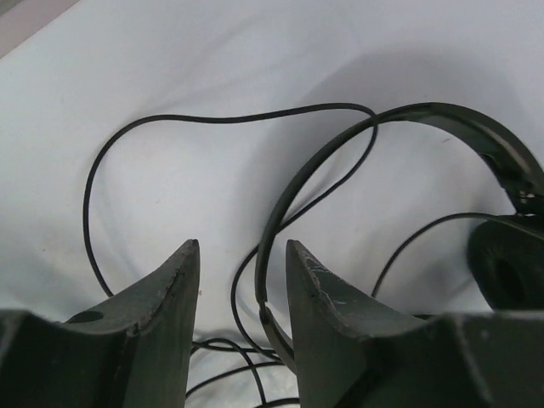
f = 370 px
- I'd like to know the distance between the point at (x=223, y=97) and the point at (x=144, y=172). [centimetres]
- approx. 5.3 cm
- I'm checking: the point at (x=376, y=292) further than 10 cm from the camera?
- yep
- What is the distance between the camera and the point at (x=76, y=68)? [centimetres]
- approx. 15.6 cm
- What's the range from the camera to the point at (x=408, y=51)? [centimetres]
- approx. 19.6 cm
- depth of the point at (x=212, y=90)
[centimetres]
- approx. 17.4 cm
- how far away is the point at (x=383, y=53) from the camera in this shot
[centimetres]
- approx. 19.3 cm
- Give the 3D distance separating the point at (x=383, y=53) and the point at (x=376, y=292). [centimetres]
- approx. 13.4 cm
